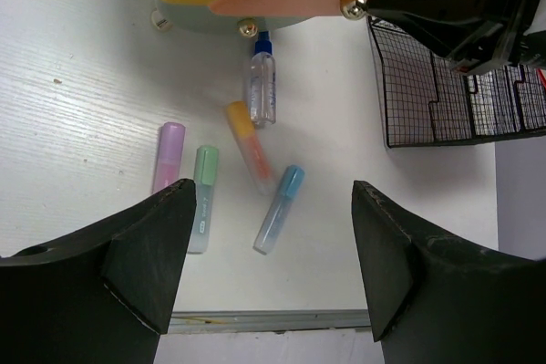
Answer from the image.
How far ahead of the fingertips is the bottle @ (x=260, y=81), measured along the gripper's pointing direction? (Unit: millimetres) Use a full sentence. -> Along the tool axis, the bottle @ (x=260, y=81) sits beyond the tool tip by 269 millimetres.
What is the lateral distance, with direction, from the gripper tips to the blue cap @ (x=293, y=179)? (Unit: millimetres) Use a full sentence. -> Measured left/right from the fingertips, the blue cap @ (x=293, y=179) sits 15 millimetres to the right.
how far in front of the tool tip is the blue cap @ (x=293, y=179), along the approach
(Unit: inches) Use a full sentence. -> Projected onto the approach axis, the distance from the fingertips to the blue cap @ (x=293, y=179) comes to 7.2 inches.
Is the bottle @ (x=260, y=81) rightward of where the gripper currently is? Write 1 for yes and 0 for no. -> 0
